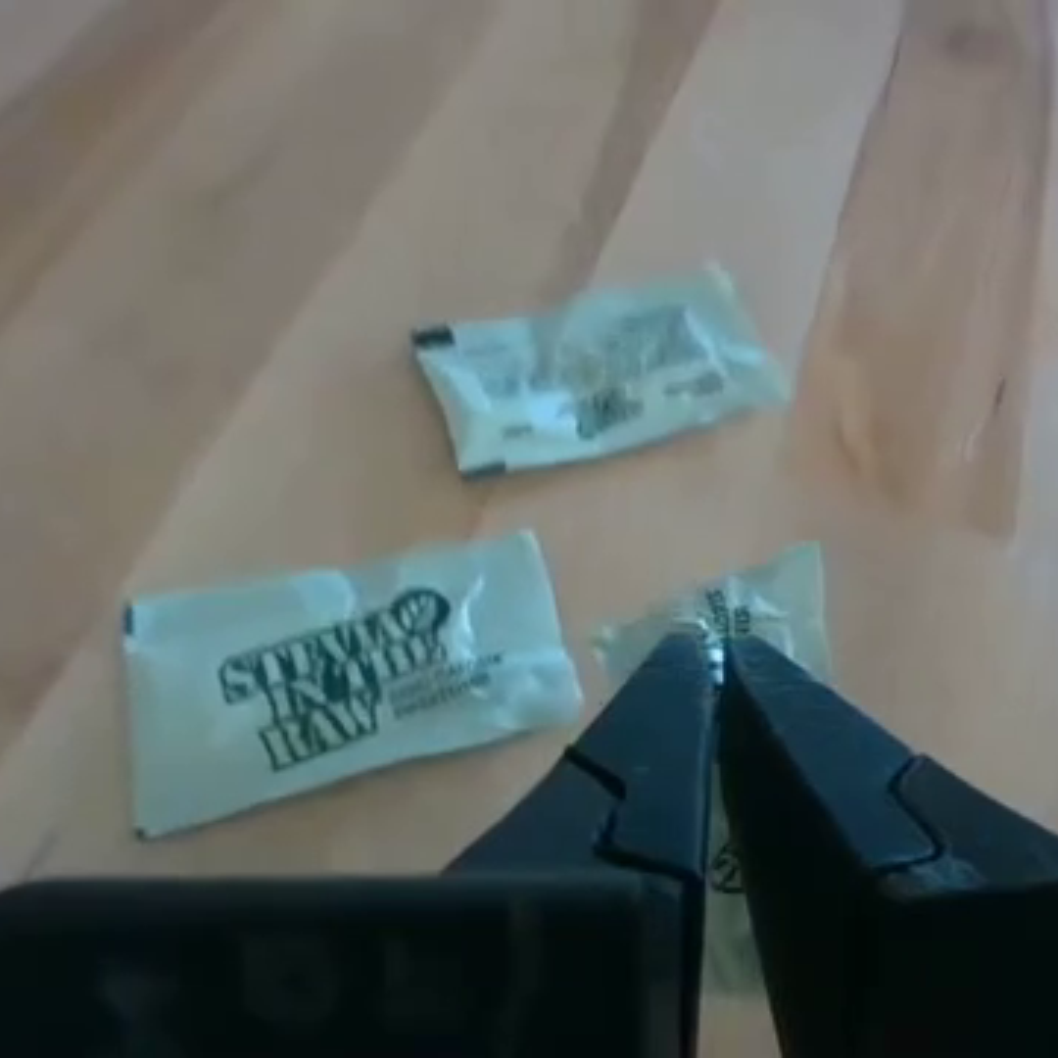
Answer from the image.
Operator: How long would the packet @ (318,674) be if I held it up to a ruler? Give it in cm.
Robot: 6 cm
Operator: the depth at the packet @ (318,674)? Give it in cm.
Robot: 14 cm
